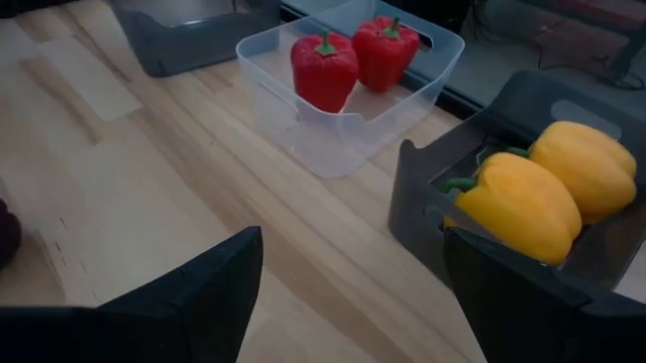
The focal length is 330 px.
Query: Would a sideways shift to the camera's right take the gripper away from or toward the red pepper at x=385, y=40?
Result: toward
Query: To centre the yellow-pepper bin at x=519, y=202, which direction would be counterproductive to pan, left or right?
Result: left
